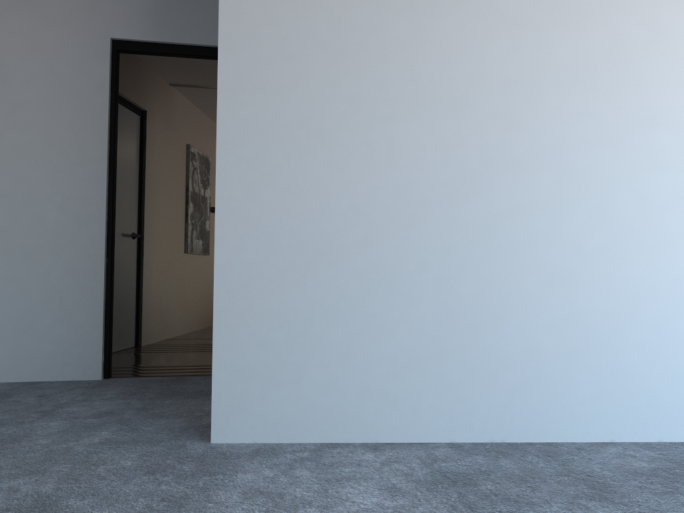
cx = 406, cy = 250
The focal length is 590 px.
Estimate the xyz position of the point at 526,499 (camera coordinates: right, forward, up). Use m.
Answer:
(0.34, 1.69, -0.72)

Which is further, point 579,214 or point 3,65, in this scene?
point 3,65

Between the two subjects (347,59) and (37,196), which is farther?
(37,196)

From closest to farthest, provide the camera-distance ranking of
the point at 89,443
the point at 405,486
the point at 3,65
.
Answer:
the point at 405,486
the point at 89,443
the point at 3,65

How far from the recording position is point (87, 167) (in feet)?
11.7

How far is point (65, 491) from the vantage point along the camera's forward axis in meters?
1.73

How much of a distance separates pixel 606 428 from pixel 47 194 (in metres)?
3.34

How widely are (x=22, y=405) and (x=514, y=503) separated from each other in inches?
97.0

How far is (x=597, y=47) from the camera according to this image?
2.34 metres

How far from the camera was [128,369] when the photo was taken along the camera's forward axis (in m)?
3.92

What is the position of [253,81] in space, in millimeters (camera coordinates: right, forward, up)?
(-597, 2294, 662)

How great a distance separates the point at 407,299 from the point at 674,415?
114 centimetres

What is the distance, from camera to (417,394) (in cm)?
226

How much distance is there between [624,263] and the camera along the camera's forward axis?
2311 mm

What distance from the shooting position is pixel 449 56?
2.32 metres

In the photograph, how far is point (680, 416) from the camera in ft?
7.53

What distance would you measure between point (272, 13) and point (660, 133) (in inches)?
63.3

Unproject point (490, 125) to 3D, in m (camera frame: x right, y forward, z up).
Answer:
(0.33, 2.32, 0.49)

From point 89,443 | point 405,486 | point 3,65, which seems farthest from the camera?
point 3,65

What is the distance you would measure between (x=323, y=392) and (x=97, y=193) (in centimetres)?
223

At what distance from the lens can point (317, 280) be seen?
7.45 ft

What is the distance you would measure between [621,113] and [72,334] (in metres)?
3.26

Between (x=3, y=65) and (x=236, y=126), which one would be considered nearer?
(x=236, y=126)
